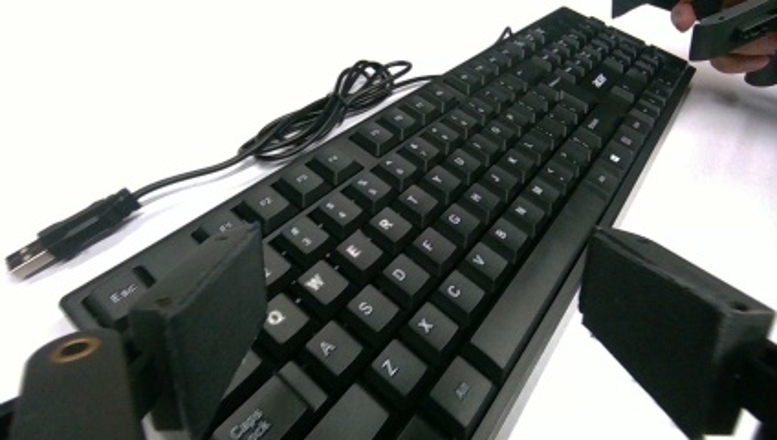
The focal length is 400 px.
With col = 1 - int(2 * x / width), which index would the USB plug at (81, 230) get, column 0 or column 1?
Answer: Column 1.
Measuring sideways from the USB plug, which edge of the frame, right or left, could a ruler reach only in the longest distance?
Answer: Right.
